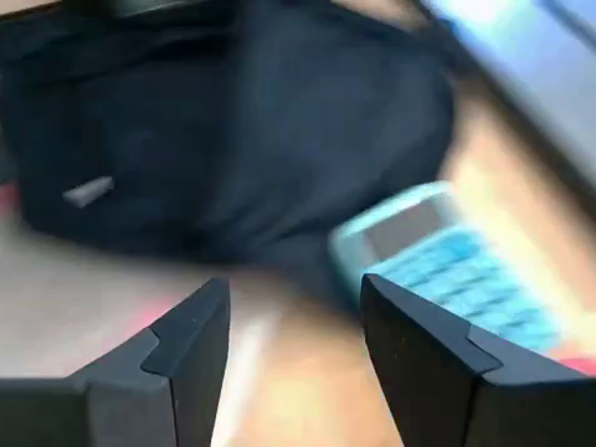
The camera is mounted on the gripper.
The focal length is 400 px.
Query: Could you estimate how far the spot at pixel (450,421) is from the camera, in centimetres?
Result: ~6.9 cm
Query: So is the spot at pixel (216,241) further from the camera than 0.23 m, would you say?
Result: Yes
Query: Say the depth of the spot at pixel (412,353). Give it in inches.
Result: ~3.2 in
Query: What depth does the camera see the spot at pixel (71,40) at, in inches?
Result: ~17.4 in
